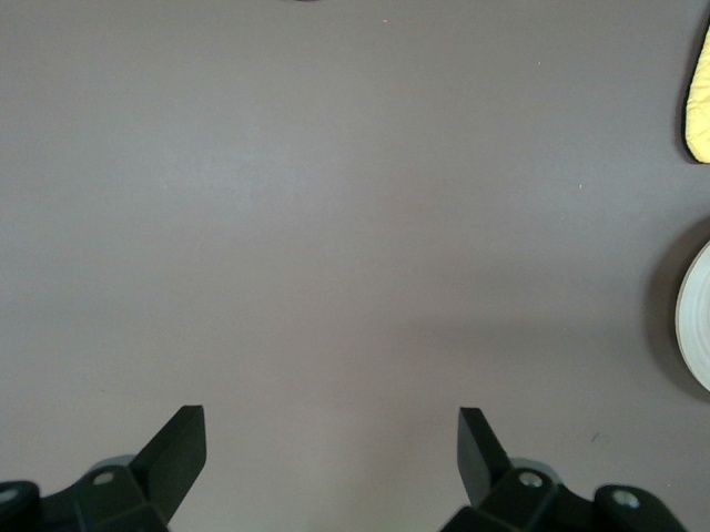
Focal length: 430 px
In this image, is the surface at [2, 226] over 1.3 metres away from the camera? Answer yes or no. no
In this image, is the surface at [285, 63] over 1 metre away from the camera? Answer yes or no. no
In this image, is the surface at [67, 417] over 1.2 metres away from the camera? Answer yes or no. no
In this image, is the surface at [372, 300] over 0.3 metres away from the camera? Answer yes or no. yes
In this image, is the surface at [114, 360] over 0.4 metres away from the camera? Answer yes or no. yes
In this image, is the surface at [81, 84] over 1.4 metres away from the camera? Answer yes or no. no
